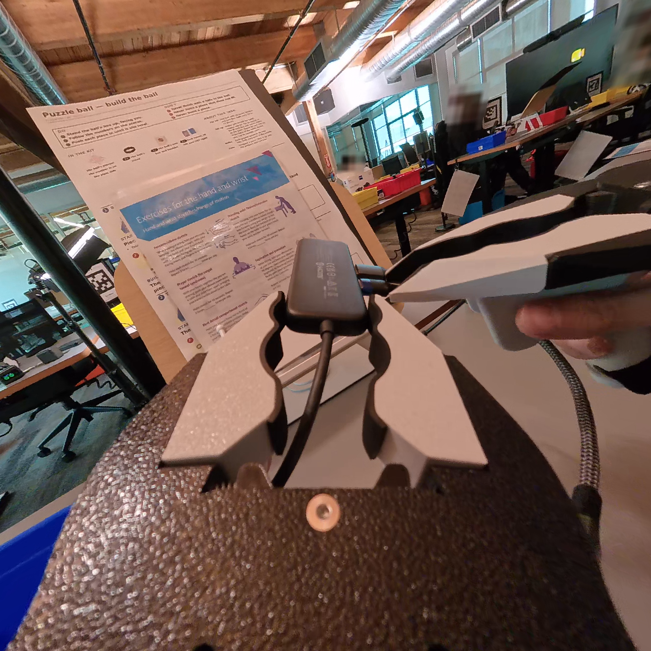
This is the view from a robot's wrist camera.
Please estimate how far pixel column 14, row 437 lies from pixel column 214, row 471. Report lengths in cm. 387.1 cm
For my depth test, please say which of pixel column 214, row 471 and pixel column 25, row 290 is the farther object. pixel column 25, row 290
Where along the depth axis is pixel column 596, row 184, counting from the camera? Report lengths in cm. 14.1 cm
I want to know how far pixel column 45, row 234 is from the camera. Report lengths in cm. 52.7 cm
